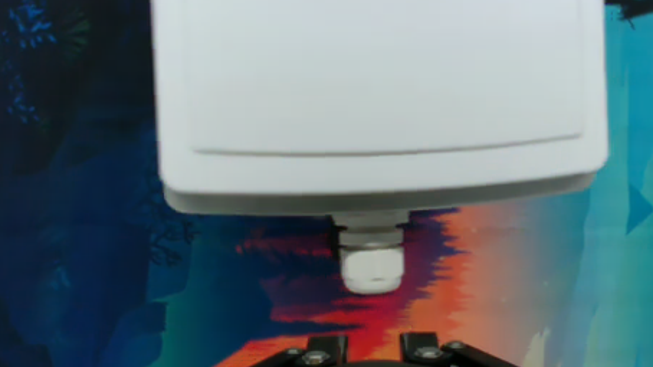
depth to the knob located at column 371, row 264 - 0.27 metres
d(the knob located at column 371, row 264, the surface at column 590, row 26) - 0.13 metres
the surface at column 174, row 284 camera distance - 0.43 metres
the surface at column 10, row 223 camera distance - 0.42 metres
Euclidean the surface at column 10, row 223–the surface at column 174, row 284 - 0.11 metres
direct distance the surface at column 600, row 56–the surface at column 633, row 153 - 0.24 metres
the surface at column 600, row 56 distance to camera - 0.25 metres
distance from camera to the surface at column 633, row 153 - 0.46 metres
